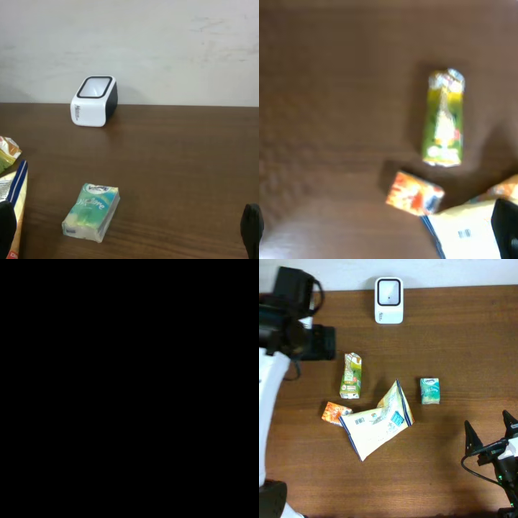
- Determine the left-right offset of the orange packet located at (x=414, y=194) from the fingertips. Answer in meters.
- 0.054 m to the right
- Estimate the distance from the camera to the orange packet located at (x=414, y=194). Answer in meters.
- 0.352 m
